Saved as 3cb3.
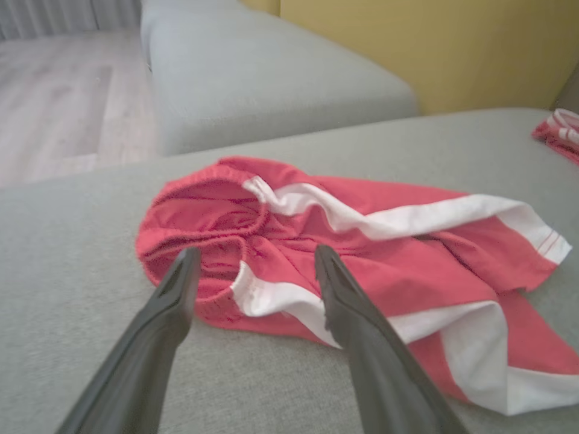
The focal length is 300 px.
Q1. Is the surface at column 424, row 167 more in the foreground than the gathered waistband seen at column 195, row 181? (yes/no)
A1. no

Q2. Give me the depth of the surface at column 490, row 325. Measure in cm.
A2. 15.5 centimeters

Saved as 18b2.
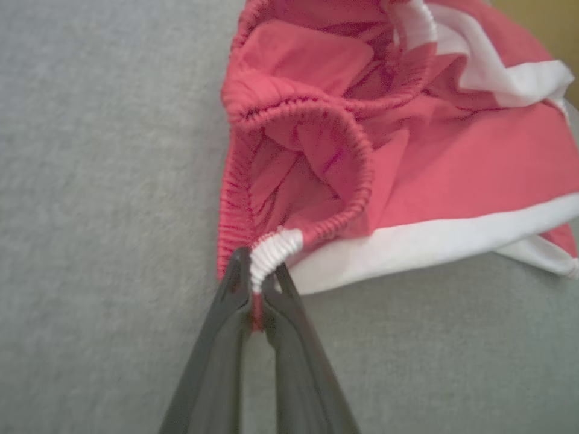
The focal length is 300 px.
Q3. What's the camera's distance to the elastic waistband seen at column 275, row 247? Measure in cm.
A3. 9.4 centimeters

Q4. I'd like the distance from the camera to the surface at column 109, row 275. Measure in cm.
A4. 8.8 centimeters

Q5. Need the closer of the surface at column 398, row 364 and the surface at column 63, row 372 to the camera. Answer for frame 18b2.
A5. the surface at column 63, row 372

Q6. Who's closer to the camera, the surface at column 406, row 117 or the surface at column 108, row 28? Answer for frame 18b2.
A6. the surface at column 108, row 28

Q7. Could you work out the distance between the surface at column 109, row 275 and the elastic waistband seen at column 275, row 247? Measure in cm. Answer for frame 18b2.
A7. 5.4 centimeters

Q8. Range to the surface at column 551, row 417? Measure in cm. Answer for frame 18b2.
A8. 18.3 centimeters

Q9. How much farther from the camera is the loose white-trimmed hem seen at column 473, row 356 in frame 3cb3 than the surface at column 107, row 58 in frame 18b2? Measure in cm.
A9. 4.6 centimeters

